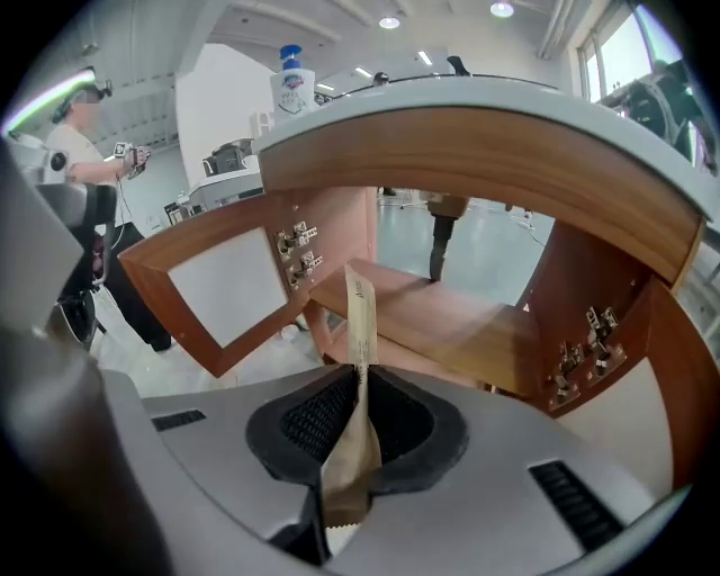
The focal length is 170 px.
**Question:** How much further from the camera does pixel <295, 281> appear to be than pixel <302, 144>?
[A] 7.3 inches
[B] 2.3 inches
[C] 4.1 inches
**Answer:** A

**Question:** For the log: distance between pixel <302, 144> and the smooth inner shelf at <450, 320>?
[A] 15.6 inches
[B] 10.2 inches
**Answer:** A

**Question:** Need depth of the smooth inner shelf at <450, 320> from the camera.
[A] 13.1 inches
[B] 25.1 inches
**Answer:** A

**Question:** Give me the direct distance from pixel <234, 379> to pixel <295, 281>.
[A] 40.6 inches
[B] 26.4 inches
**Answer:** B

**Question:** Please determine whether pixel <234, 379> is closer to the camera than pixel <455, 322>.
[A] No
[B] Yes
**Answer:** A

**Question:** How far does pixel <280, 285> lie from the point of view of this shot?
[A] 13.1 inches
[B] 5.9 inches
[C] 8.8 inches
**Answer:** A

